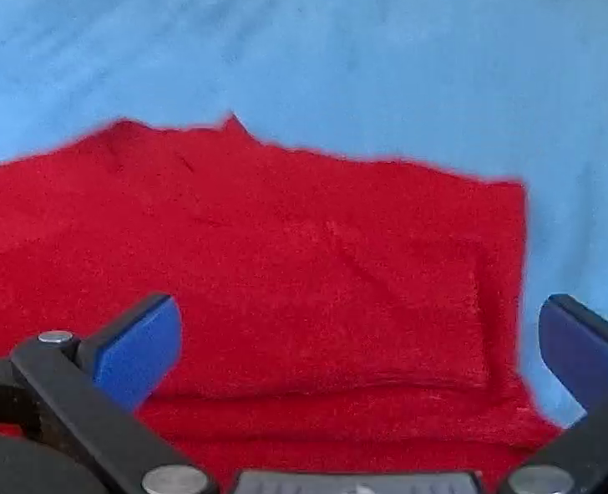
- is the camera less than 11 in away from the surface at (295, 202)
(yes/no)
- No.
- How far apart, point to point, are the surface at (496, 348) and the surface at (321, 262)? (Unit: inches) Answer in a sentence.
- The distance from the surface at (496, 348) to the surface at (321, 262) is 3.6 in.
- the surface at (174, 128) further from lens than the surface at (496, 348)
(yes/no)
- Yes.
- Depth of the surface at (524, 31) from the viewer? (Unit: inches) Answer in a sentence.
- The z-distance from the camera to the surface at (524, 31) is 19.5 in.
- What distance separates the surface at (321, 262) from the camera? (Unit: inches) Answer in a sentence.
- The estimated depth of the surface at (321, 262) from the camera is 11.4 in.
